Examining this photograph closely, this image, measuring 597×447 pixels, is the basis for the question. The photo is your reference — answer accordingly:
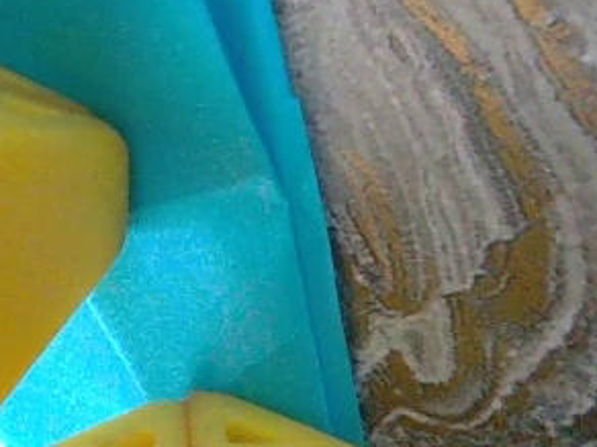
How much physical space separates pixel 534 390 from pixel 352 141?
28 mm

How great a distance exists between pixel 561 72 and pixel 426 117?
1.2 cm

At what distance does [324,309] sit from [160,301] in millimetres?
20

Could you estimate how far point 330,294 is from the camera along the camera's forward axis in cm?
8.2

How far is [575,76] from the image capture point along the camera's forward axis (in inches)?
2.61

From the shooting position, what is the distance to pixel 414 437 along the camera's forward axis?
0.09 m

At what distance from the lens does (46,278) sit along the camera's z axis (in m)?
0.07

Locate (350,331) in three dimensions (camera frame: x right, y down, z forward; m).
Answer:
(0.005, 0.011, 0.084)

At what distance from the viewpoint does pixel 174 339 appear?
0.09 metres

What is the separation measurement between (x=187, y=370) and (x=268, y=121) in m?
0.03

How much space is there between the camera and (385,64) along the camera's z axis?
0.237ft

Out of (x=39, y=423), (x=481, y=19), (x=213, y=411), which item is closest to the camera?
(x=481, y=19)

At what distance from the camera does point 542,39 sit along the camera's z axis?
0.218 feet

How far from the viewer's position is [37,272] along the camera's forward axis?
7.1 cm

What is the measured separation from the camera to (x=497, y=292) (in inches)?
2.98

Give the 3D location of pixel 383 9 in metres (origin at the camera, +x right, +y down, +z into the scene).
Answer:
(0.007, -0.019, 0.071)

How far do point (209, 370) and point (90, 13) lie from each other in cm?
4.2

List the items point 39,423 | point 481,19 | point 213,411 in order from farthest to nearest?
point 39,423 → point 213,411 → point 481,19

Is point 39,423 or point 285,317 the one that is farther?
point 39,423

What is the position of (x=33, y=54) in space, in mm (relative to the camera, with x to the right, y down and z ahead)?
(-30, -19, 87)

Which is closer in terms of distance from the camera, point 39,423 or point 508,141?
point 508,141

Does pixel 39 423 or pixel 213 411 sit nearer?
pixel 213 411
